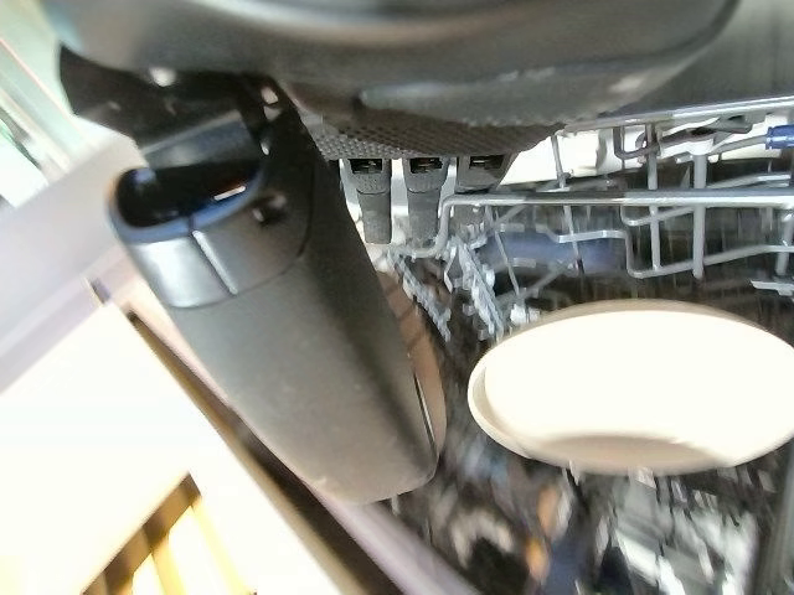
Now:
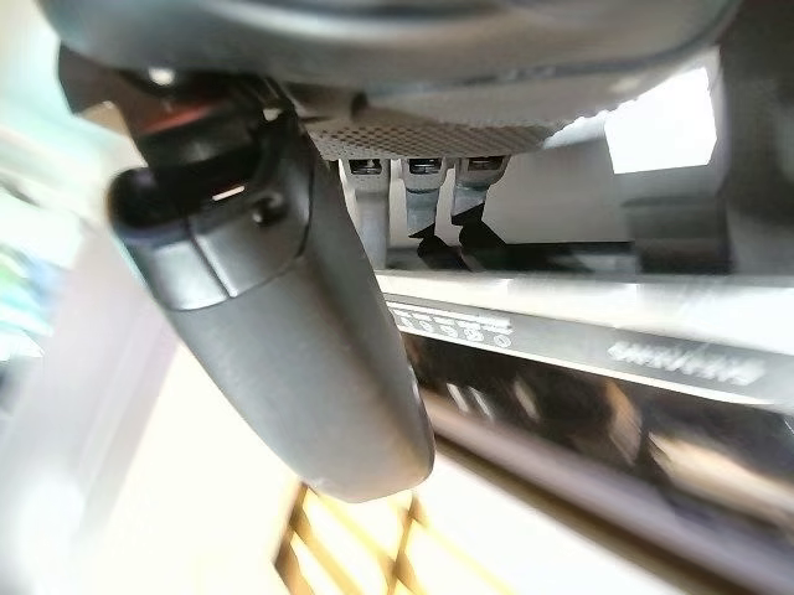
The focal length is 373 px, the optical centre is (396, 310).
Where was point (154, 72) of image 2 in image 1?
on the gripper
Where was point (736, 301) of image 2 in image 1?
out of view
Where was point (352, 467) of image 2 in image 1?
moved
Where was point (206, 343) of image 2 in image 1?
on the gripper
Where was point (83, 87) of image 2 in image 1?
on the gripper
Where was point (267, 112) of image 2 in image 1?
on the gripper
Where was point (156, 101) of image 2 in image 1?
on the gripper
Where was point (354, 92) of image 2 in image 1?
on the gripper
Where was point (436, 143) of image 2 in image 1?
on the gripper
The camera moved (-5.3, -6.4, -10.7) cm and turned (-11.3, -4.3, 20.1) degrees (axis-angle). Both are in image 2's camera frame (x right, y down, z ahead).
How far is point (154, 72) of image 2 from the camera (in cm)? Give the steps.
In image 1: it moves with the camera, so can't triangulate
Depth by eye ≈ 4.8 cm
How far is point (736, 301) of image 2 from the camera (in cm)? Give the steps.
In image 1: out of view, so can't triangulate
Depth by eye ≈ 9.1 cm
